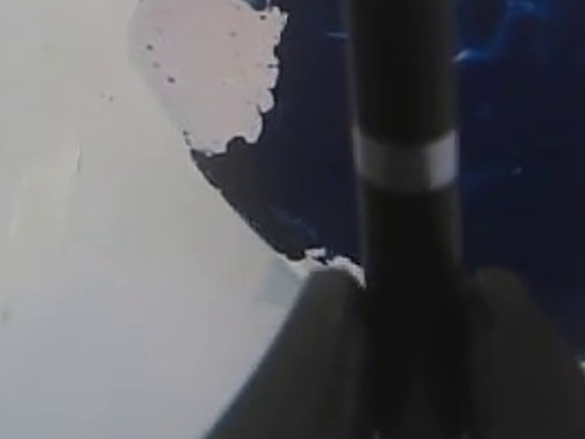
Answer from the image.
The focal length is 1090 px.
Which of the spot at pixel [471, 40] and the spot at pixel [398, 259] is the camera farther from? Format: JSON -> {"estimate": "spot at pixel [471, 40]"}
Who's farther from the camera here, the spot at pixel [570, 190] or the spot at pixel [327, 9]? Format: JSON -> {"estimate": "spot at pixel [327, 9]"}
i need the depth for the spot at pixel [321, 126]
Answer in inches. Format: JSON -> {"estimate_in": 16.0}
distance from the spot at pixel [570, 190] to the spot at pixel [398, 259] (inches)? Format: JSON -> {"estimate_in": 11.4}
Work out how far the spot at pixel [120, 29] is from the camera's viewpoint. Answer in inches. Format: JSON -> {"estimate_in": 18.0}
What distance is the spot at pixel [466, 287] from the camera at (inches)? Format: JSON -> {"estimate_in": 4.4}
